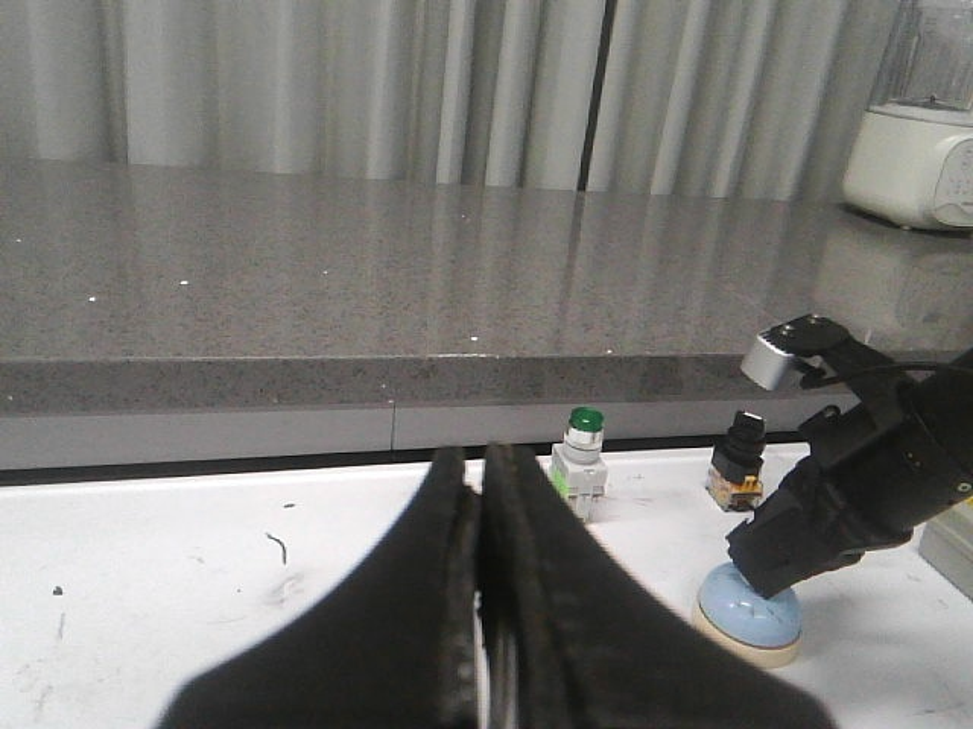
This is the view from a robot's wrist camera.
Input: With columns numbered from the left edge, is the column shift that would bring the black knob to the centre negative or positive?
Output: negative
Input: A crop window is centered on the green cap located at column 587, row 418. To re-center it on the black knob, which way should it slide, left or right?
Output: right
